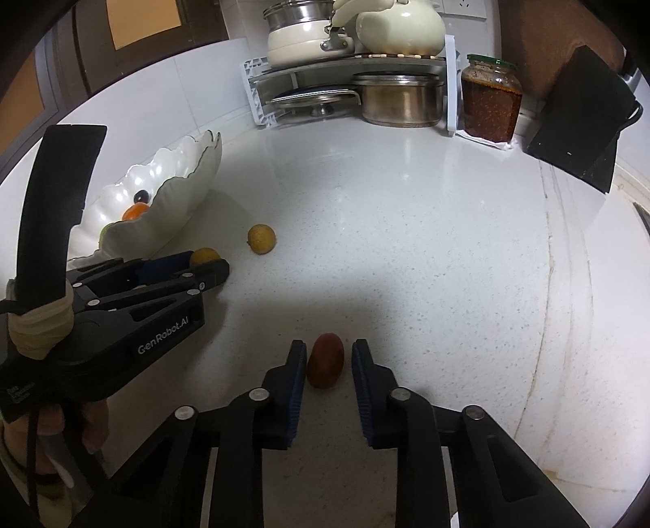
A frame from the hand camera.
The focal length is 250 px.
How far is pixel (253, 158) located from the reddish-brown oval fruit located at (325, 360)?
34.1 centimetres
So how far away from us is pixel (486, 205) in this picture?
19.4 centimetres
distance from camera to pixel (339, 249)?
18.2 centimetres
Tell me the distance from the viewpoint to the reddish-brown oval fruit located at (325, 360).
11.6 centimetres
How far away from the viewer does pixel (150, 148) sit?
34.0 centimetres
